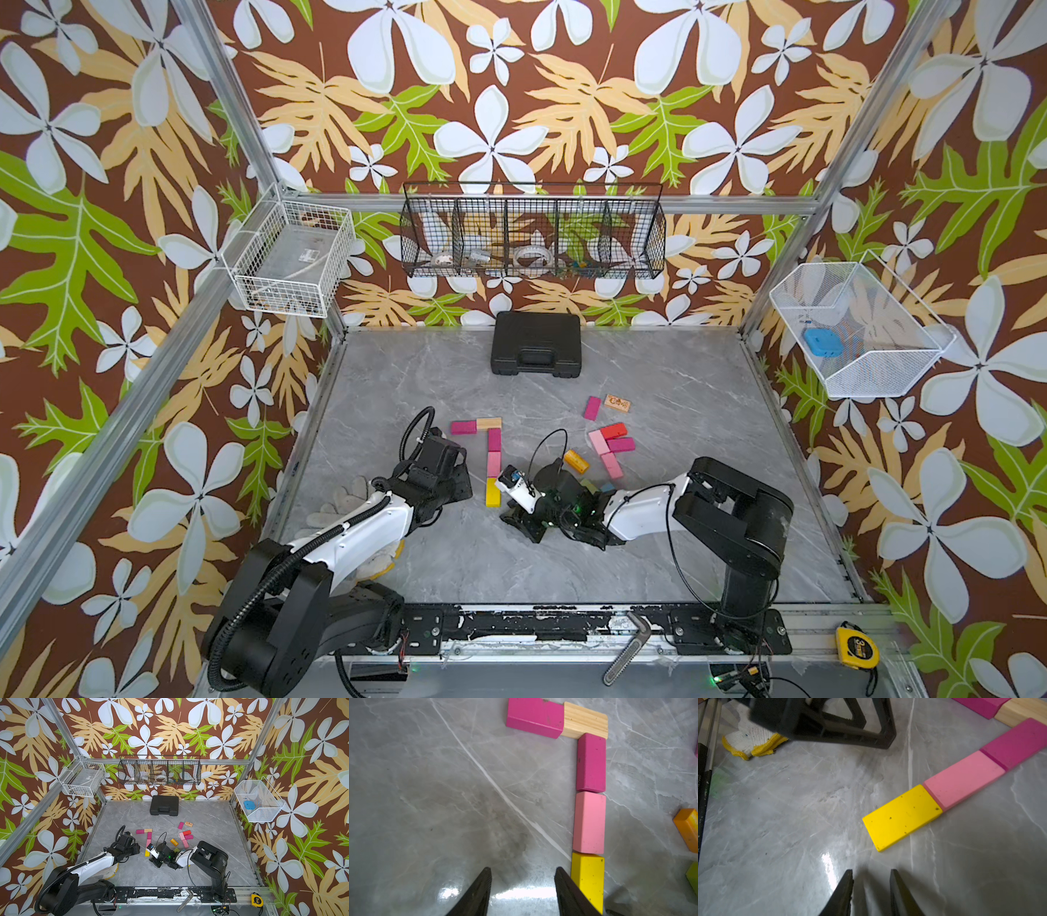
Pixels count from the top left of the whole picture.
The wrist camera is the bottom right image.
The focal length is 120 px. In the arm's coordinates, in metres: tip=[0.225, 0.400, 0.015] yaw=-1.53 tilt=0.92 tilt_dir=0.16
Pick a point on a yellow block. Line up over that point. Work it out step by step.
Yellow block: at (901, 816)
Going straight down, the gripper lands at: (873, 876)
Gap right in the picture ≈ 0.026 m
Gap up in the picture ≈ 0.042 m
Picture right, in the arm's axes = (cos(yaw), sin(yaw)) = (cos(-1.53), sin(-1.53)) = (0.041, -0.999)
Picture up, in the arm's axes = (-sin(yaw), cos(yaw)) = (0.999, 0.041)
Move = gap right × picture right + gap up × picture up = 0.026 × (0.041, -0.999) + 0.042 × (0.999, 0.041) = (0.043, -0.024) m
New position = tip + move = (0.225, 0.400) + (0.043, -0.024) = (0.268, 0.376) m
Length of the move = √(0.043² + (-0.024)²) = 0.049 m
Lined up before the move (within 0.02 m)? 0.049 ≥ 0.02, so no
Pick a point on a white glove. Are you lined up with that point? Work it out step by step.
White glove: at (748, 741)
Going straight down, the gripper lands at: (873, 876)
Gap right in the picture ≈ -0.188 m
Gap up in the picture ≈ 0.166 m
Picture right, in the arm's axes = (cos(yaw), sin(yaw)) = (cos(-1.53), sin(-1.53)) = (0.041, -0.999)
Picture up, in the arm's axes = (-sin(yaw), cos(yaw)) = (0.999, 0.041)
Move = gap right × picture right + gap up × picture up = -0.188 × (0.041, -0.999) + 0.166 × (0.999, 0.041) = (0.158, 0.195) m
New position = tip + move = (0.225, 0.400) + (0.158, 0.195) = (0.383, 0.595) m
Length of the move = √(0.158² + 0.195²) = 0.251 m
Lined up (within 0.02 m)? 0.251 ≥ 0.02, so no
